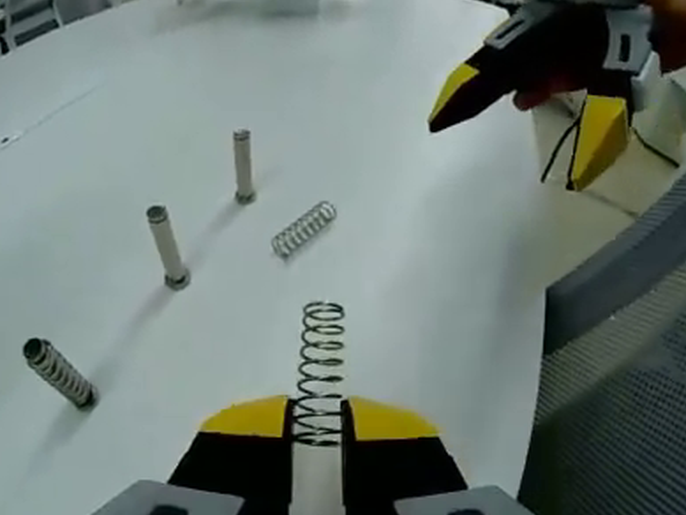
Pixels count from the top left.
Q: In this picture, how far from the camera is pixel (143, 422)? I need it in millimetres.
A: 159 mm
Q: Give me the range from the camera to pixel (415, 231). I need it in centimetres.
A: 27.3 cm
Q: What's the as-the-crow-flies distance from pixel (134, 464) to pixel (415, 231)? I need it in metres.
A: 0.236 m
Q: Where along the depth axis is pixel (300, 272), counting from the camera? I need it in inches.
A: 9.3 in
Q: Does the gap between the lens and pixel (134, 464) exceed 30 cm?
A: no
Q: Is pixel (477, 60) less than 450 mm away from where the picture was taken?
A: yes
